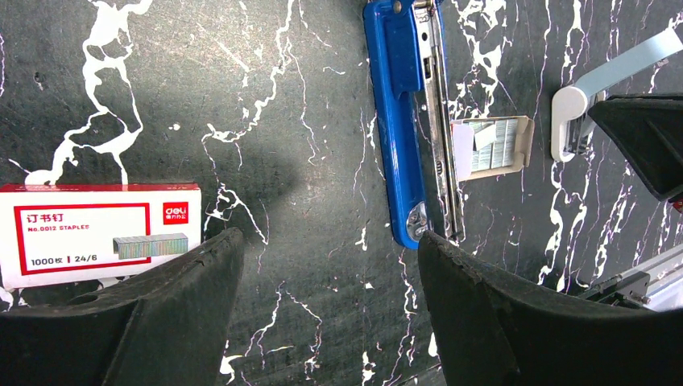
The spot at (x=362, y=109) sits 19.7 cm from the camera.
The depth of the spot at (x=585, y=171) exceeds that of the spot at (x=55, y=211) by 20.3 cm.
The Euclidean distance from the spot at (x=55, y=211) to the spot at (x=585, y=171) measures 40.1 cm.
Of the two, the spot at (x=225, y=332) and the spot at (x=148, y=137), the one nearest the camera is the spot at (x=225, y=332).
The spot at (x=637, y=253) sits 44.1 cm from the camera.
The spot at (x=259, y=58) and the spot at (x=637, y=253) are 52.5 cm apart.
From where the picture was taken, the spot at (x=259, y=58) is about 16.4 cm away.
